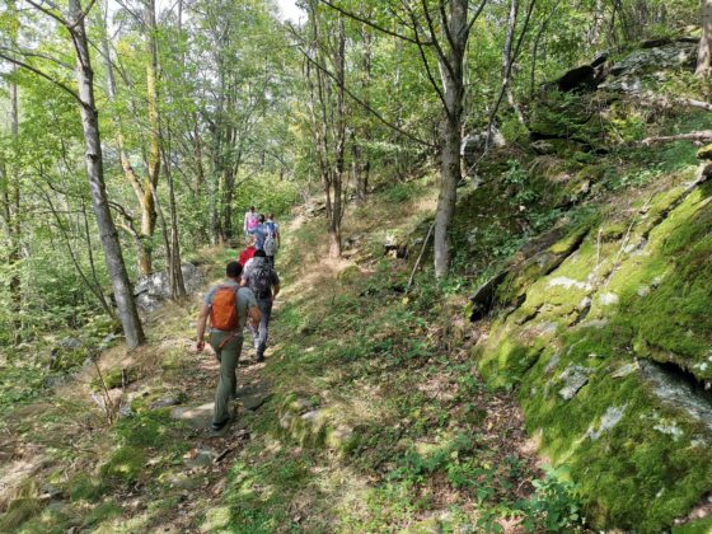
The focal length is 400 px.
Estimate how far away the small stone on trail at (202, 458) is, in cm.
487.9
